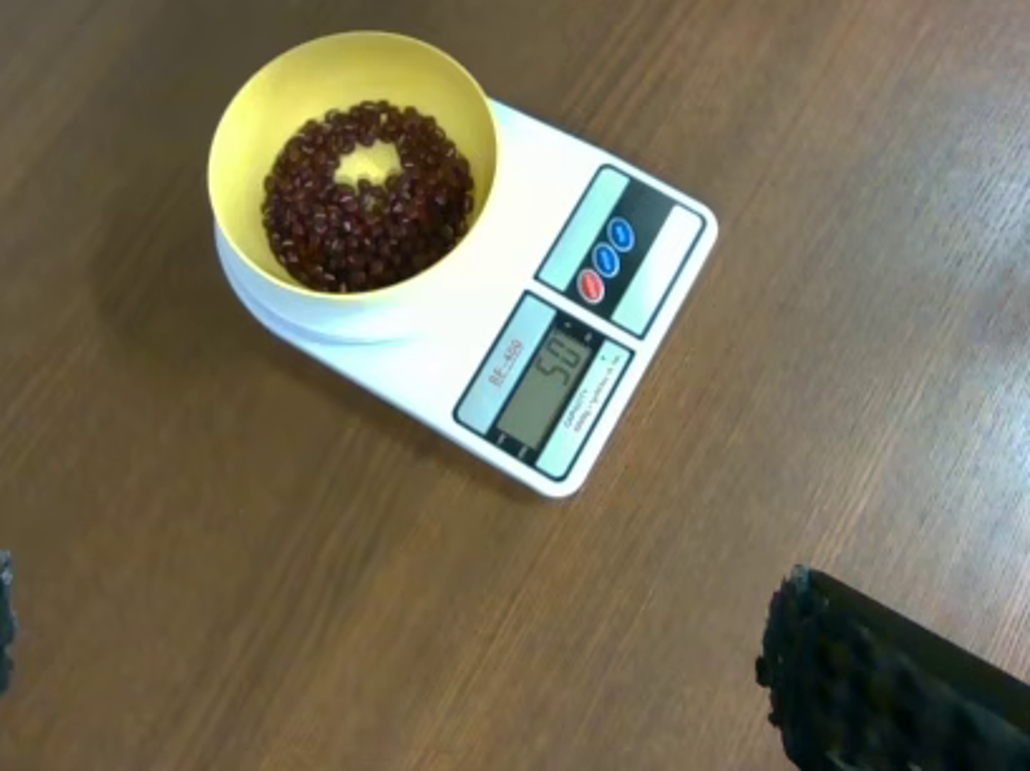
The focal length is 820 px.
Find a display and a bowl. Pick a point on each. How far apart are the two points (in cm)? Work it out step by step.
Display: at (527, 419), depth ≈ 35.3 cm
Bowl: at (341, 69), depth ≈ 36.1 cm
Offset across the image ≈ 17.3 cm
Depth offset = 36.1 - 35.3 = 0.8 cm
Distance = √(offset across the image² + depth offset²) = √(17.3² + 0.8²) = 17.3 cm
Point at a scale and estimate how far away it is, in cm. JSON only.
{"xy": [515, 371], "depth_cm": 35.9}
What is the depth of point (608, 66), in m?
0.426
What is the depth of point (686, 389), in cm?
36.8
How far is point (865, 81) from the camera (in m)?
0.406
